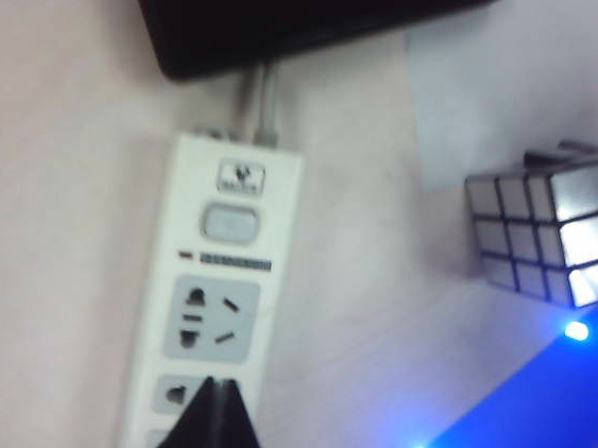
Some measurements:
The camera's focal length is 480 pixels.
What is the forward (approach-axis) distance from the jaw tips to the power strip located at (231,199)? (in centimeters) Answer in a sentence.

The forward offset of the power strip located at (231,199) from the gripper's fingertips along the gripper's pointing direction is 10.3 centimeters.

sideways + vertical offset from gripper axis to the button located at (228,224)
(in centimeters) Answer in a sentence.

Move the gripper 0.7 centimeters to the left and 2.5 centimeters down.

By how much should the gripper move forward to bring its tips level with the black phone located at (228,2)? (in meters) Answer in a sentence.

Projected onto the approach axis, the distance from the fingertips to the black phone located at (228,2) comes to 0.146 meters.

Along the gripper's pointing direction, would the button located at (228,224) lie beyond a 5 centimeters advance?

Yes

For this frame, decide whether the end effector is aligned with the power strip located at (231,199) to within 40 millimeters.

Yes

